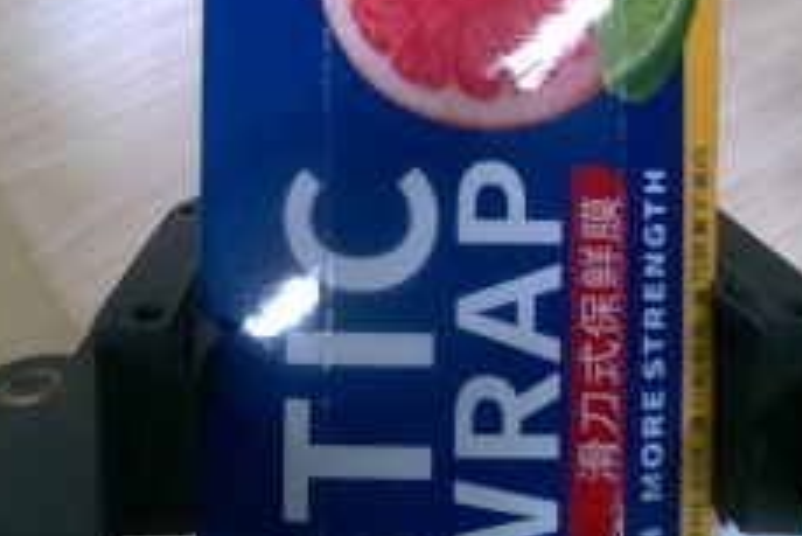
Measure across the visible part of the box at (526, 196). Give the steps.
Physical size ≈ 5.3 cm
Endpoints: (205, 193), (713, 199)
Apparent size = √((713 − 205)² + (199 − 193)²) = 508 px
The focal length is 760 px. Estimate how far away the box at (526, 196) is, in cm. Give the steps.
Distance = focal length × physical size / apparent size = 760 × 5.3 / 508 = 7.9 cm
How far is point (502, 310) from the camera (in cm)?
7.8
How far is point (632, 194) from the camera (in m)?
0.08
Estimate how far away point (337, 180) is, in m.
0.08
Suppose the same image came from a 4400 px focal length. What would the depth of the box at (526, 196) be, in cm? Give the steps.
Distance = focal length × physical size / apparent size = 4400 × 5.3 / 508 = 45.9 cm
